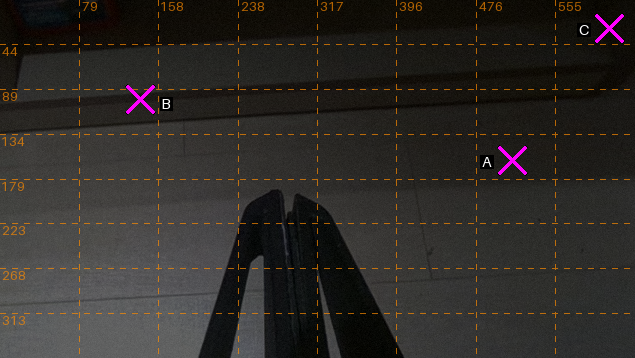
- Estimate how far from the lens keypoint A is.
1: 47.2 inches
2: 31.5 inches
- 2
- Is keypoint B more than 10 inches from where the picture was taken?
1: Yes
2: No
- 1
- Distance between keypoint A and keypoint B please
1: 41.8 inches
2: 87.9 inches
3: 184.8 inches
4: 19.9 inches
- 4
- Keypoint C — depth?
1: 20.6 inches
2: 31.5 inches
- 2
